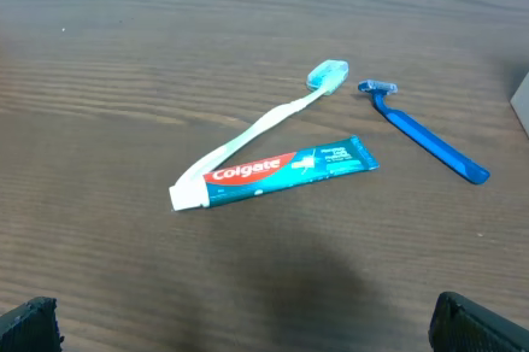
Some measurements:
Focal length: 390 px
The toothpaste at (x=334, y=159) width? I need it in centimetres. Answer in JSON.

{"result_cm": 2.2}

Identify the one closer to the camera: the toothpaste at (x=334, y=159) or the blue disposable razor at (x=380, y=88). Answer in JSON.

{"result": "toothpaste"}

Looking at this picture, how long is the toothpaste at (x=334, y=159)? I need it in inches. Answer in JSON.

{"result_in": 5.6}

